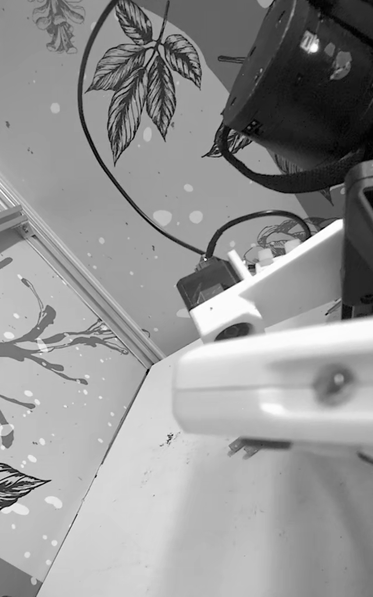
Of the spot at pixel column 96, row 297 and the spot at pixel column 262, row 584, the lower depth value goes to the spot at pixel column 262, row 584.
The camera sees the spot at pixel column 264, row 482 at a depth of 13.9 in.
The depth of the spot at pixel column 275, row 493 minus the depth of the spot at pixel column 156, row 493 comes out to -4.1 in.
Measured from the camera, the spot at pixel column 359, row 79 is 9.0 in away.
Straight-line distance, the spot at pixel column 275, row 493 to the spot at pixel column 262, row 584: 3.5 in.
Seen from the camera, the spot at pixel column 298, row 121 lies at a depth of 9.3 in.
